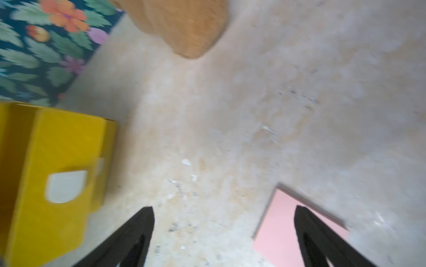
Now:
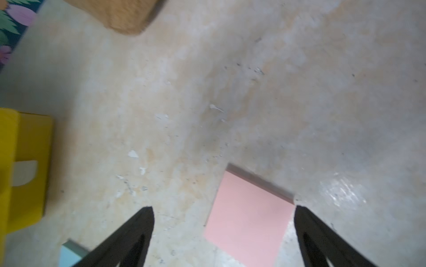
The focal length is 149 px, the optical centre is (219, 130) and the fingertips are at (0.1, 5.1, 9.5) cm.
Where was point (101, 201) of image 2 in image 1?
[154, 200]
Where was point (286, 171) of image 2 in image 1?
[338, 197]
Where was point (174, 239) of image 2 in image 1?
[220, 245]
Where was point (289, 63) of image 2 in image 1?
[346, 95]
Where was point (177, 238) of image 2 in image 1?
[224, 245]
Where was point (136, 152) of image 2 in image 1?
[189, 161]
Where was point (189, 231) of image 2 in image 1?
[235, 240]
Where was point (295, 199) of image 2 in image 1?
[348, 225]
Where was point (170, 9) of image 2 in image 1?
[228, 38]
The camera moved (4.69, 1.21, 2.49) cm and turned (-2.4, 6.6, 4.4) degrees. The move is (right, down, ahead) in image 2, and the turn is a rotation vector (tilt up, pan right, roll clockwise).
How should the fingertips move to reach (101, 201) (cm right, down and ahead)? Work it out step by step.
Same point in image 1: (154, 200)
Lens distortion: small
Corrected for the turn = (154, 200) rotated by (2.4, -6.6, -4.4) degrees = (140, 202)
Parallax in x = 140 − 101 = 39 px
Pixels from centre = 140 − 219 = -79 px
Depth = (focal length × move right − pixels from centre × move ahead) / parallax = (149 × 4.69 − (-79) × 2.49) / 39 = (698.81 − (-196.71)) / 39 = 895.52 / 39 = 23.0 cm
Right of the camera ≈ -18.3 cm
Down from the camera ≈ 10.3 cm
Offset = (right, down, depth) − fingertips = (-18.3, 10.3, 23.0) − (0.1, 5.1, 9.5) = (-18.4, 5.2, 13.5) cm
If I closed now, would that point be between the fingertips? no
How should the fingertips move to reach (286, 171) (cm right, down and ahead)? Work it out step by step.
Same point in image 1: (338, 197)
Lens distortion: small
Corrected for the turn = (338, 197) rotated by (2.4, -6.6, -4.4) degrees = (315, 177)
Parallax in x = 315 − 286 = 29 px
Pixels from centre = 315 − 219 = 96 px
Depth = (focal length × move right − pixels from centre × move ahead) / parallax = (149 × 4.69 − 96 × 2.49) / 29 = (698.81 − 239.04) / 29 = 459.77 / 29 = 15.9 cm
Right of the camera ≈ 7.1 cm
Down from the camera ≈ 4.1 cm
Offset = (right, down, depth) − fingertips = (7.1, 4.1, 15.9) − (0.1, 5.1, 9.5) = (7.0, -1.0, 6.4) cm
If I closed now, would that point be between the fingertips? no
